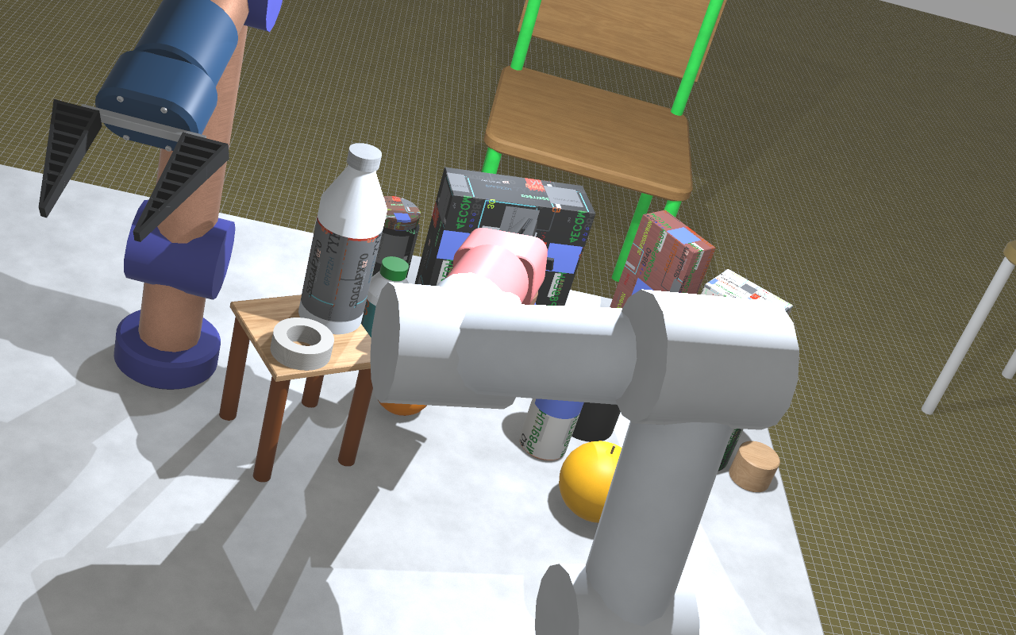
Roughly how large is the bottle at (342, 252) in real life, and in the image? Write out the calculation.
Physical size ~ 18.3 cm
Endpoints: (326, 326), (367, 144)
Size in pixels = sqrt((367 - 326)**2 + (326 - 144)**2) = 187 px
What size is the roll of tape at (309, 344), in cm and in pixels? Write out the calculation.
Physical size ~ 5.5 cm
Endpoints: (272, 338), (332, 349)
Size in pixels = sqrt((332 - 272)**2 + (349 - 338)**2) = 61 px
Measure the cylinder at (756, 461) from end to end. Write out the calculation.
Physical size ~ 5.6 cm
Endpoints: (743, 488), (765, 444)
Size in pixels = sqrt((765 - 743)**2 + (488 - 444)**2) = 49 px
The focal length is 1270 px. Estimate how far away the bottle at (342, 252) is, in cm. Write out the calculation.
Depth = focal length * physical size / size in pixels = 1270 * 18.3 / 187 = 124.3 cm
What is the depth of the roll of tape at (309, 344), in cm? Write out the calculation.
Depth = focal length * physical size / size in pixels = 1270 * 5.5 / 61 = 114.5 cm
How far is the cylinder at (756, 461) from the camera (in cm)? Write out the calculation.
Depth = focal length * physical size / size in pixels = 1270 * 5.6 / 49 = 145.1 cm
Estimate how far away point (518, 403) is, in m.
1.436
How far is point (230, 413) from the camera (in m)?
1.283
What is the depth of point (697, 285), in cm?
149.4
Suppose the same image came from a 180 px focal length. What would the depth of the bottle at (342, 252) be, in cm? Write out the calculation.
Depth = focal length * physical size / size in pixels = 180 * 18.3 / 187 = 17.6 cm
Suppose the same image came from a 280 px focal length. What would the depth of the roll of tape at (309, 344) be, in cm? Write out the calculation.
Depth = focal length * physical size / size in pixels = 280 * 5.5 / 61 = 25.2 cm
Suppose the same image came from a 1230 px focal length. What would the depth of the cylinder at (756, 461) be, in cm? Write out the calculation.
Depth = focal length * physical size / size in pixels = 1230 * 5.6 / 49 = 140.6 cm
